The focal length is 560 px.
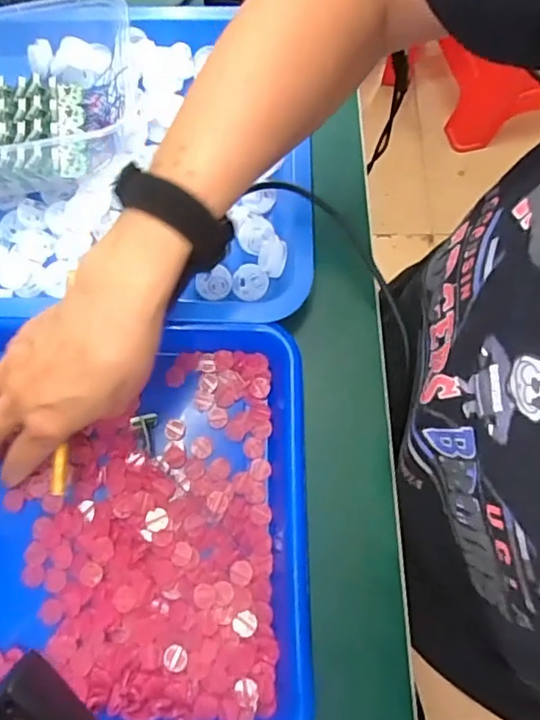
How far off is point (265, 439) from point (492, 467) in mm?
147

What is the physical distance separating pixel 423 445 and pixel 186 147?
0.208 m

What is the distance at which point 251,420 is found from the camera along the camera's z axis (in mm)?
369

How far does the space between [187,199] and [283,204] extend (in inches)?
6.07

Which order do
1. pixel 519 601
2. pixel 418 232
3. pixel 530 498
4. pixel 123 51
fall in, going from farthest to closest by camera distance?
pixel 418 232, pixel 123 51, pixel 519 601, pixel 530 498

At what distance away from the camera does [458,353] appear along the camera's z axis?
277 mm

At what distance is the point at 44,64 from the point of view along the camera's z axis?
41.8cm

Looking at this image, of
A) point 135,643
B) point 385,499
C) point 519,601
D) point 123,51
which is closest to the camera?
point 519,601

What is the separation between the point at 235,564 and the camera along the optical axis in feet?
1.130

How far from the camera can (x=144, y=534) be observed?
1.120 feet

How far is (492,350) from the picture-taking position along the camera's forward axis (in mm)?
253

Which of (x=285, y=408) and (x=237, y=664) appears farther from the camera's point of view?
(x=285, y=408)

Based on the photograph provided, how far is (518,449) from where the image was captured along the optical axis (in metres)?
0.241

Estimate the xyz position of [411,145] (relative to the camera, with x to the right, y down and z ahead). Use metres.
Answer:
(0.283, -0.443, 1.159)

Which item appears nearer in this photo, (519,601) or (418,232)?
(519,601)

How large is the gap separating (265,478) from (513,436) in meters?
0.162

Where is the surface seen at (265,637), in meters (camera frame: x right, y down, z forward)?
(-0.005, 0.160, 0.338)

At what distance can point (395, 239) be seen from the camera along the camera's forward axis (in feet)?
4.086

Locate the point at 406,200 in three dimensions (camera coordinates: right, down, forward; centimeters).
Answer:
(28.4, -34.5, 121.9)

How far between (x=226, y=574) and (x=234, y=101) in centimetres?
26.8

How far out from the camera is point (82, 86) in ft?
1.368

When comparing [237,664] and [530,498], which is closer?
[530,498]
